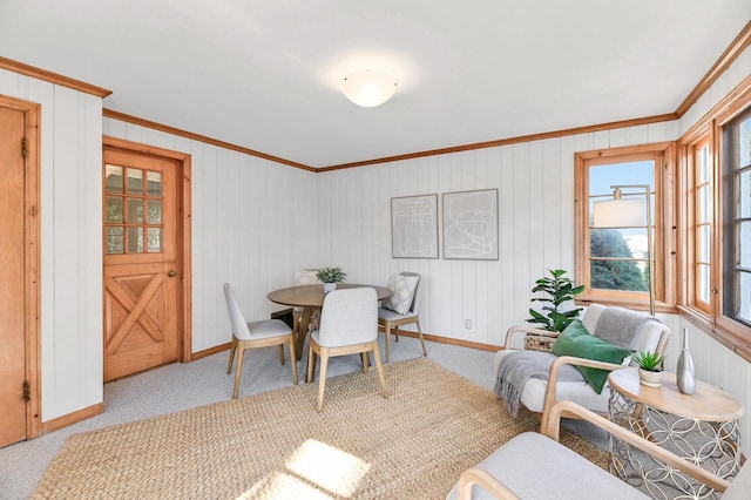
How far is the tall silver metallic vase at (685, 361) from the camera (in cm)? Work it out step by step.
Opposite edges: (683, 328), (688, 395)
Real size ≈ 30.8 cm
Size in pixels = √((688 − 683)² + (395 − 328)²) = 67 px
Focal length ≈ 340 px
Depth = focal length × real size ÷ size in pixels = 340 × 30.8 ÷ 67 = 156.3 cm
